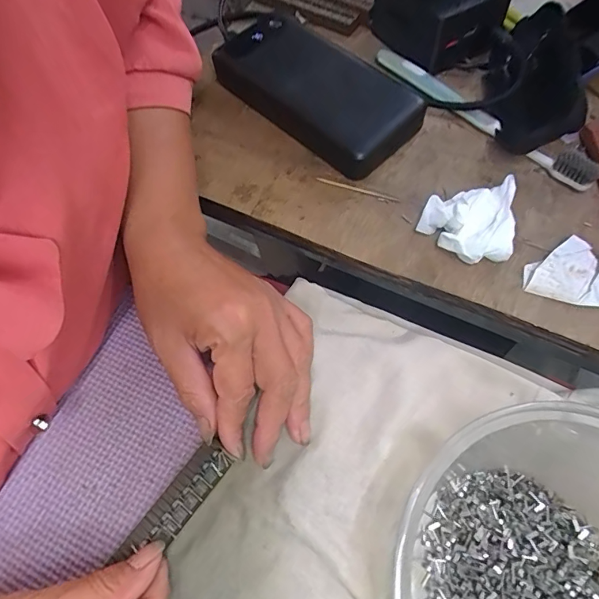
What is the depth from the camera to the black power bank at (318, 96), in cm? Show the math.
Opposite edges: (236, 33), (397, 150)
Real size across the view ≈ 14.5 cm
Apparent size = √((397 - 236)² + (150 - 33)²) = 199 px
Focal length ≈ 440 px
Depth = focal length · real size / apparent size = 440 · 14.5 / 199 = 32.1 cm
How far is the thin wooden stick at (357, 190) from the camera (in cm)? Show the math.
Opposite edges: (316, 177), (399, 201)
Real size across the view ≈ 5.8 cm
Apparent size = √((399 - 316)² + (201 - 177)²) = 86 px
Depth = focal length · real size / apparent size = 440 · 5.8 / 86 = 29.7 cm
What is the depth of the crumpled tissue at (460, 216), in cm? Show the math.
Opposite edges: (415, 227), (515, 227)
Real size across the view ≈ 6.0 cm
Apparent size = 515 - 415 = 100 px
Depth = focal length · real size / apparent size = 440 · 6.0 / 100 = 26.4 cm
